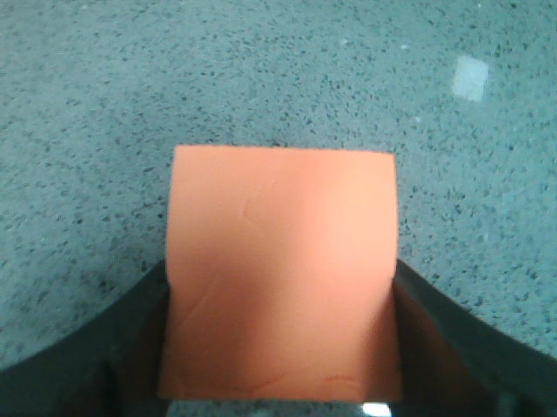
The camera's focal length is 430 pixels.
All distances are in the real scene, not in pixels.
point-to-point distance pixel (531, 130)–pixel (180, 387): 0.18m
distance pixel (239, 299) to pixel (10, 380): 0.05m
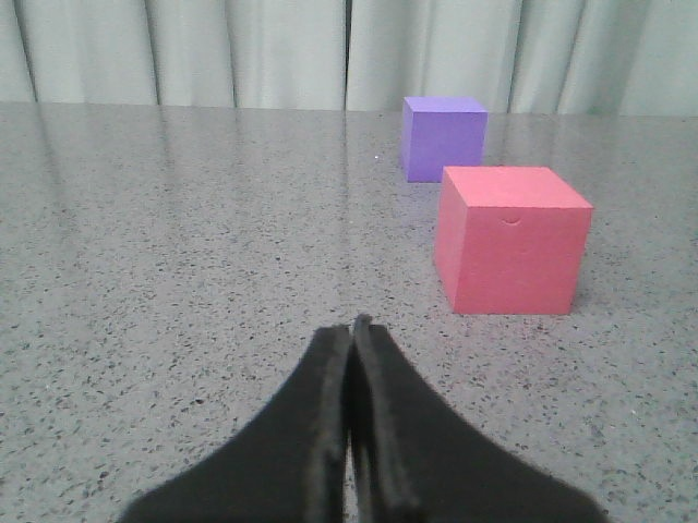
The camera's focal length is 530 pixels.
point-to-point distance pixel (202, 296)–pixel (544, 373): 0.17m
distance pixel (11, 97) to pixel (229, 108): 0.27m
